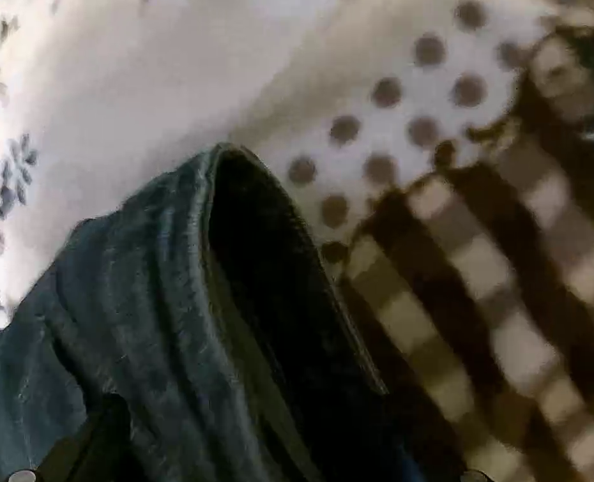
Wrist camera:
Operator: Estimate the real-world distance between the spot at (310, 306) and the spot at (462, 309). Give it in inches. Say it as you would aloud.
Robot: two inches
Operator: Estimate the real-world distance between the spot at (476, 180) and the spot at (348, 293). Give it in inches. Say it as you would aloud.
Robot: two inches
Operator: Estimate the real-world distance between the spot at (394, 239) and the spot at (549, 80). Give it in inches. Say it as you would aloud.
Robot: three inches
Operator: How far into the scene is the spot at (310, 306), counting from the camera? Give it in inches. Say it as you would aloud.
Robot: five inches
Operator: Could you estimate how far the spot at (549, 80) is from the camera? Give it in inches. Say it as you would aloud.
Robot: four inches
